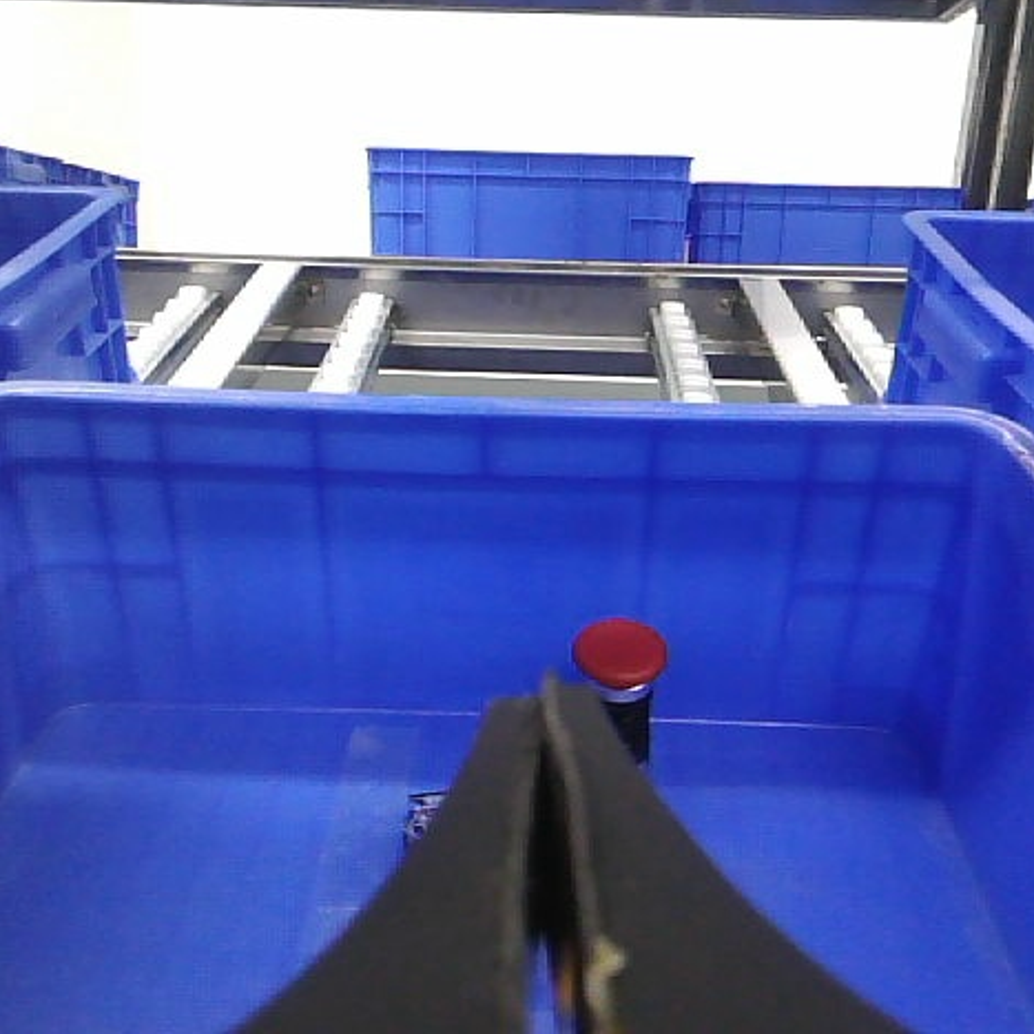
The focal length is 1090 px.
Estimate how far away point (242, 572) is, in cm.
47.5
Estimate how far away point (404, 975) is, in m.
0.07
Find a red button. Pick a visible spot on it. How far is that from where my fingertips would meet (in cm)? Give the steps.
Where the fingertips would meet: pixel (550, 776), depth ≈ 11.7 cm
Red button: pixel (621, 652), depth ≈ 43.5 cm
Ahead = object depth − fingertip depth = 43.5 − 11.7 = 31.8 cm
Right of the fingertips ≈ 3.6 cm
Down from the fingertips ≈ 3.8 cm
Straight-line distance = √(ahead² + right² + down²) = √(31.8² + 3.6² + 3.8²) = 32.2 cm
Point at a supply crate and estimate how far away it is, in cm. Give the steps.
Position in the image: (457, 204)
Edges: (373, 201), (686, 210)
Size in the image = √((686 − 373)² + (210 − 201)²) = 313 px
Physical size ≈ 40.8 cm
Depth = focal length × physical size / size in the image = 1090 × 40.8 / 313 = 142.1 cm
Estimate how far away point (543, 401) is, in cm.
43.6
